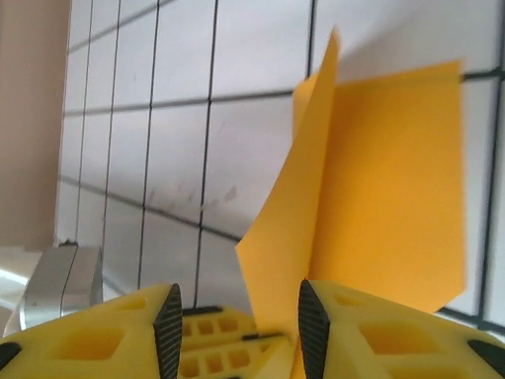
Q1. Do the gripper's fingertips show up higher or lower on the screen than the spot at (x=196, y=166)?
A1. The gripper's fingertips are lower in the camera image.

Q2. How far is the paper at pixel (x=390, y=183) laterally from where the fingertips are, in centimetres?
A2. For the paper at pixel (x=390, y=183): 7 cm to the right.

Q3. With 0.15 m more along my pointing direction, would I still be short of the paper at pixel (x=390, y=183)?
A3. No

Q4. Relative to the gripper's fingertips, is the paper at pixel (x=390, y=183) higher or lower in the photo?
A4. The paper at pixel (x=390, y=183) is higher in the photo.

